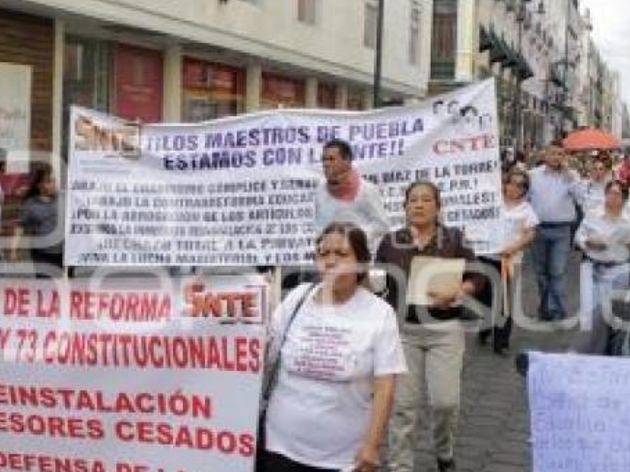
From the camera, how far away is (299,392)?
14.0ft

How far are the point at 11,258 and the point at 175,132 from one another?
157 inches

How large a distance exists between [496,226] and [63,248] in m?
3.78

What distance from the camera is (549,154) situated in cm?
1220

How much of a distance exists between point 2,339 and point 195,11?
15.6 metres

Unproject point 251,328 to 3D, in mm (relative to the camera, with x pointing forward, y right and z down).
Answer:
(4516, -253, 368)

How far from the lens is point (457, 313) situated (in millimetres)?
6324

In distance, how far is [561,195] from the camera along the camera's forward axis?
460 inches

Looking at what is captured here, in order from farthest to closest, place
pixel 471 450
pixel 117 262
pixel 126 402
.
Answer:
pixel 117 262 > pixel 471 450 > pixel 126 402

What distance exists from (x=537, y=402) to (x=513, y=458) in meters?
3.42

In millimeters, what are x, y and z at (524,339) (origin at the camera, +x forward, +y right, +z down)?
(11300, 2035, 1015)

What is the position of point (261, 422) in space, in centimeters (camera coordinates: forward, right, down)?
(450, -21, 74)

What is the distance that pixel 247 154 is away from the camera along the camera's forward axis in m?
8.49

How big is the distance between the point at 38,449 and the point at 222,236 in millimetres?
3657

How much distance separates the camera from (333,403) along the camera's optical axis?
423 centimetres

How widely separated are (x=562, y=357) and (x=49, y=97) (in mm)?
13685

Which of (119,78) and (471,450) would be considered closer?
(471,450)

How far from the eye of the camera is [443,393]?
248 inches

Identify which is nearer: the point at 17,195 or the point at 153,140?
the point at 153,140

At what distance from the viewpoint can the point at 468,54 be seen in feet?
158

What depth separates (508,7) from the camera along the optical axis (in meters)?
62.0

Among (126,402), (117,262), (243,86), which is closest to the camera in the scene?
(126,402)

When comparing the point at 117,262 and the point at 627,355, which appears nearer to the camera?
the point at 627,355
